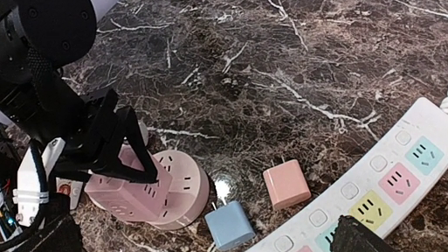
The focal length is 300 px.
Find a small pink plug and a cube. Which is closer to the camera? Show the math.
Small pink plug: at (286, 184), depth ≈ 29.9 cm
Cube: at (122, 184), depth ≈ 25.5 cm
Comparison: 25.5 < 29.9
Closer: cube
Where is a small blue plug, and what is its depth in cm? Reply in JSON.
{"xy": [230, 224], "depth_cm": 29.4}
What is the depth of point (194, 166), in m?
0.353
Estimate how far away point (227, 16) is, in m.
0.565
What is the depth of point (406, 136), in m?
0.269
